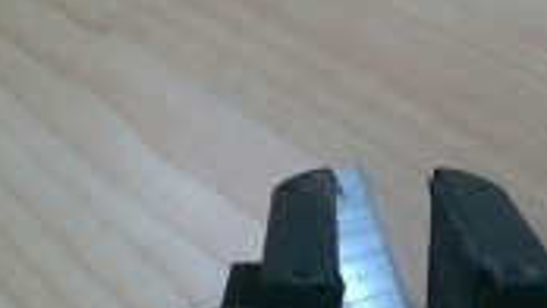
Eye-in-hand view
Does the camera see point (51, 64) from a shorter distance than the staple strip at (372, 275)? Answer in JSON. Answer: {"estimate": false}
distance camera point (353, 262)
Answer in cm. Answer in JSON. Answer: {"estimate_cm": 10.6}
Would point (39, 183) be more than 8 centimeters from the camera in this shot? Answer in JSON. Answer: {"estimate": true}
Need depth of point (7, 187) from the camera. Answer in cm. Answer in JSON. Answer: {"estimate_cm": 15.4}
How far back is point (237, 187) relative to point (240, 297), as seen by the camera (cm)? Answer in JSON. Answer: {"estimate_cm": 6.2}
depth of point (224, 146)
Answer in cm. Answer in JSON. Answer: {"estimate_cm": 15.2}
How far would I have to move to get from point (240, 297) to the staple strip at (372, 275) in a straight line (cm)? Answer in JSON. Answer: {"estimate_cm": 2.8}
